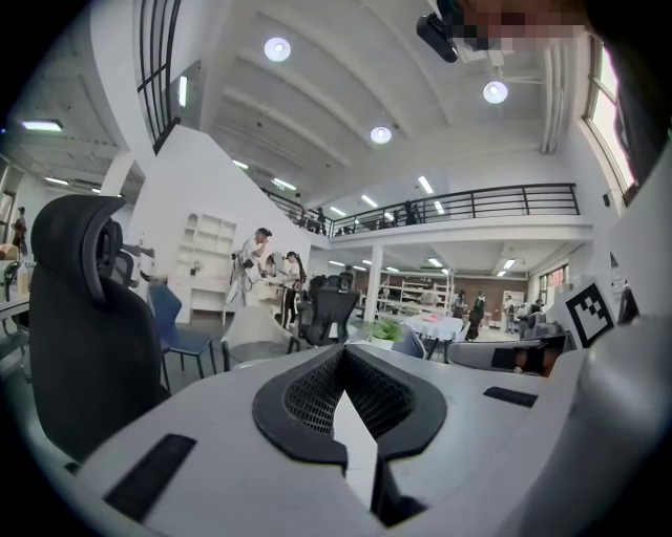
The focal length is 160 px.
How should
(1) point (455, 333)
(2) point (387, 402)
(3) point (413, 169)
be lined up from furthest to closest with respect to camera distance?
(3) point (413, 169), (1) point (455, 333), (2) point (387, 402)

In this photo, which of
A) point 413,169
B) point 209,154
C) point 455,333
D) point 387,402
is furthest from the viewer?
point 413,169

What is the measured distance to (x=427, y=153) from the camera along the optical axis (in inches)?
164.21

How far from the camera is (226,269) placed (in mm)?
3448

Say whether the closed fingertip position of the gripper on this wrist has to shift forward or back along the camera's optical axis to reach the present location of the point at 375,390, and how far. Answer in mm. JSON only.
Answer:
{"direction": "back", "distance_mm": 40}

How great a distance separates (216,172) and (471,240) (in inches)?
255.87

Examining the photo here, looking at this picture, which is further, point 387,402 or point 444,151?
point 444,151

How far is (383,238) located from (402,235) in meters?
0.595

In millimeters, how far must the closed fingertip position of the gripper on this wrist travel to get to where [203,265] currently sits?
4294

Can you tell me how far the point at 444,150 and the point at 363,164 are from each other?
9.707 ft

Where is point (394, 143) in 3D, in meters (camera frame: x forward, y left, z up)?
(4.738, -2.027, 4.446)

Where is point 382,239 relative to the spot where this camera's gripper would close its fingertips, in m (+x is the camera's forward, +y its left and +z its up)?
(4.563, -1.337, 0.832)

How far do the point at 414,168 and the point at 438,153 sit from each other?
0.945m

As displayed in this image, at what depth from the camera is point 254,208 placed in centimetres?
400.4

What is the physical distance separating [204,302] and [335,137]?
22.003 feet

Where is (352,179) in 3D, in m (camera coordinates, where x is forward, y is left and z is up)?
(5.866, -0.553, 3.421)

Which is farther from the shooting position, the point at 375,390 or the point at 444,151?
the point at 444,151

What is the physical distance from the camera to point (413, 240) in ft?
13.300

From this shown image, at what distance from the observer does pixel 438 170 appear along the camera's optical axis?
417.4 cm

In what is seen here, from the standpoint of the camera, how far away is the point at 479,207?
10.758ft

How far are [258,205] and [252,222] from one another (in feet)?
1.934

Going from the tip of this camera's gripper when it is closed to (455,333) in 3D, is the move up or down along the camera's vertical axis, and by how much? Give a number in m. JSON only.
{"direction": "down", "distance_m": 0.726}

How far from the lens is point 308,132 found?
4.683 m

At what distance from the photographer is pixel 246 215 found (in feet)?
12.506

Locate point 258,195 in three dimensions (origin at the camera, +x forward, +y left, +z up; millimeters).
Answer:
(4099, 2308, 2026)

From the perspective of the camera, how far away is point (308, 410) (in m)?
0.064
